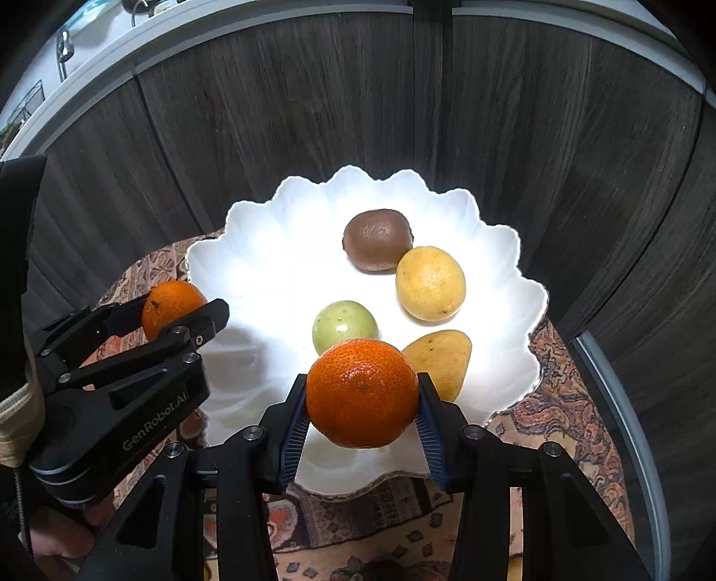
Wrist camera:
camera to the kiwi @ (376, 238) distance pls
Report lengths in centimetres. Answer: Roughly 22.5 cm from the viewpoint.
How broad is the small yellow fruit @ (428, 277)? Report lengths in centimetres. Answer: About 5.1 cm across.
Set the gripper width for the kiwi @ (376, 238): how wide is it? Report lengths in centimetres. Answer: Around 6.1 cm, I'd say.
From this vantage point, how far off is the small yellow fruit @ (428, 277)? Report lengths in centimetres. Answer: 18.9 cm, roughly.
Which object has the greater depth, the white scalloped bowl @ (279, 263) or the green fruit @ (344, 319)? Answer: That's the white scalloped bowl.
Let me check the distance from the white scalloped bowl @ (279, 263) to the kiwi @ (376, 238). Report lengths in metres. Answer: Best guess: 0.099 m.
